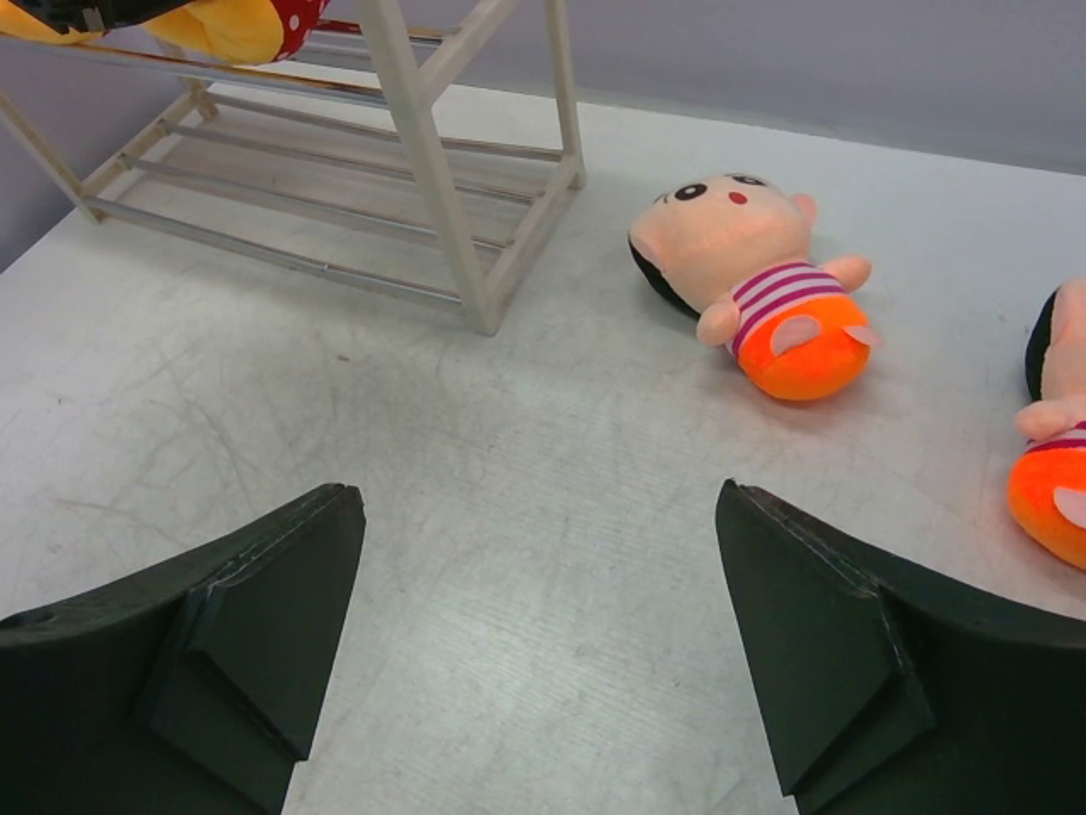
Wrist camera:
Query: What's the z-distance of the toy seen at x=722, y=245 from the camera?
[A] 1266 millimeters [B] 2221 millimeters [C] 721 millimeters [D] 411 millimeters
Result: [D] 411 millimeters
